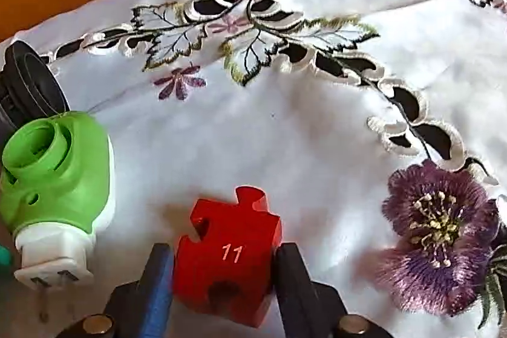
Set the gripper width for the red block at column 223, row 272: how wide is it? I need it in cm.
3.0 cm
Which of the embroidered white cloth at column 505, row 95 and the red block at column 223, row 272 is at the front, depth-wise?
the red block
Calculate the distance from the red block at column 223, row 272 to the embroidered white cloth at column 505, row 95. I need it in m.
0.165 m
